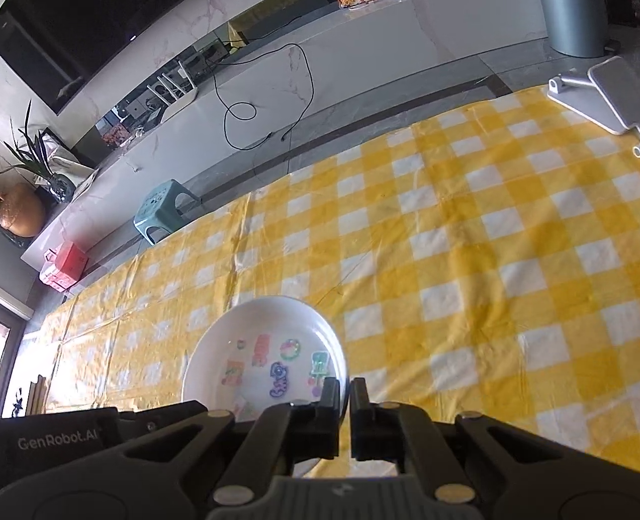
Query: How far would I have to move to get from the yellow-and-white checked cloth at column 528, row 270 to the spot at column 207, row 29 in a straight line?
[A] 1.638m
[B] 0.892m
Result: A
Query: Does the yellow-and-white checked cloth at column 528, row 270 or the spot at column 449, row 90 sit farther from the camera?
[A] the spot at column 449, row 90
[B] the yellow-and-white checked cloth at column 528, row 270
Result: A
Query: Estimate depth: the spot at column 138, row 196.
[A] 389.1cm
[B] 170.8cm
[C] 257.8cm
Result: B
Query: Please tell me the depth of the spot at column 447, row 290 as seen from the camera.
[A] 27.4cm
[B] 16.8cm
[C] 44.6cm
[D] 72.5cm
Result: A
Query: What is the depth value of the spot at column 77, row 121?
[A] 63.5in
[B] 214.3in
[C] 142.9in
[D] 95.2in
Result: A
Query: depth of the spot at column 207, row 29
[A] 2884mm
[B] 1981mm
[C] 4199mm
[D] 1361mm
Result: D
